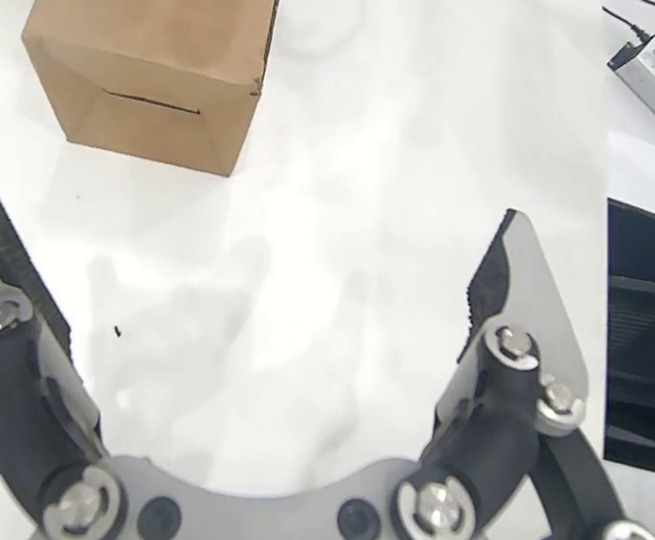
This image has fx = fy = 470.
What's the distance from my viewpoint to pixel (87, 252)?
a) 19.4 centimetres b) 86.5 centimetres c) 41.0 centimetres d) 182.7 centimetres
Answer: a)
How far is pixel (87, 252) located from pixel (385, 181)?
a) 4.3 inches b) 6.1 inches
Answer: b)
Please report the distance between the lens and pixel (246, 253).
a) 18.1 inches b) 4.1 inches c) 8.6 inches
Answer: c)
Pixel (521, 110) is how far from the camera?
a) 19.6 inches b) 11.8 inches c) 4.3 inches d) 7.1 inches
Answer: b)
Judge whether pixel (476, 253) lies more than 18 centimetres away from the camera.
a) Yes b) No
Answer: a)
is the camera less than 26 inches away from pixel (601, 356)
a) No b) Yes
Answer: b)
